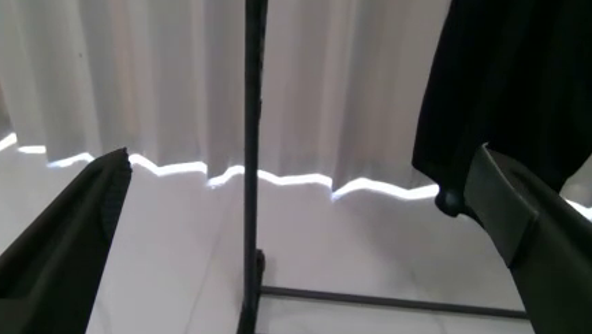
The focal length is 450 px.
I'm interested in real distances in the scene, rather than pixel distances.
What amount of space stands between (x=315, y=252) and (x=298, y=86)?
0.508m

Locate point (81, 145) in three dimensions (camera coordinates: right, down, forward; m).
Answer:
(-0.747, -0.073, 1.504)

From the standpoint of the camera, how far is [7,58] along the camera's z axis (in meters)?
1.359

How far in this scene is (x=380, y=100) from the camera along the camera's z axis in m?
1.406

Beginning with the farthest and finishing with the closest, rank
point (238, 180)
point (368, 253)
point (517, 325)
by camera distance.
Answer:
1. point (238, 180)
2. point (368, 253)
3. point (517, 325)

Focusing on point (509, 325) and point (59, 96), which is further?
point (59, 96)

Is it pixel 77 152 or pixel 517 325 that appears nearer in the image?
pixel 517 325

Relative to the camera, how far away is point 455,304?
3.570 ft

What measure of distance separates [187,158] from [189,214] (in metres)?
0.281

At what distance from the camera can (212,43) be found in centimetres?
128.3

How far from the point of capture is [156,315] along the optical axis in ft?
3.134

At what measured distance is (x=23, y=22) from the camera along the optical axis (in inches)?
50.08

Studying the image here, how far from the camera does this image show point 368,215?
4.514 feet

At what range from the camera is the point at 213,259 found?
1.133m

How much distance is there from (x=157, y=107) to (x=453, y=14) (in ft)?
3.103

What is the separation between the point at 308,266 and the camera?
1.165 metres

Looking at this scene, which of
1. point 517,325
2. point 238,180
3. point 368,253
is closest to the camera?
point 517,325

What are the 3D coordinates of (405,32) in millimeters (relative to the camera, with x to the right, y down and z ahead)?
(311, -383, 1295)

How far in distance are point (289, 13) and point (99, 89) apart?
645 millimetres

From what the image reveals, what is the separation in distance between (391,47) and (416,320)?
756 millimetres

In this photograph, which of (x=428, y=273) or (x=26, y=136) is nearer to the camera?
(x=428, y=273)

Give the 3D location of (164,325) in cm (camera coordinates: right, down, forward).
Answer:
(-28.2, 34.2, 93.6)

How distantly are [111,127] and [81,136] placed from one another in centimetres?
12.7
